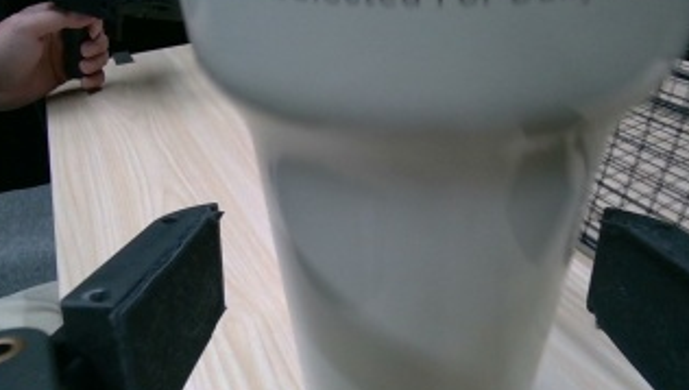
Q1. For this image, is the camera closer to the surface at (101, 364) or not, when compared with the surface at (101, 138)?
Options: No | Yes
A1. Yes

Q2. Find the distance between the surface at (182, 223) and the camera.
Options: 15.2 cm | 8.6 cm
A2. 8.6 cm

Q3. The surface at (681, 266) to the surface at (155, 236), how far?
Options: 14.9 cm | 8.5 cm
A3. 8.5 cm

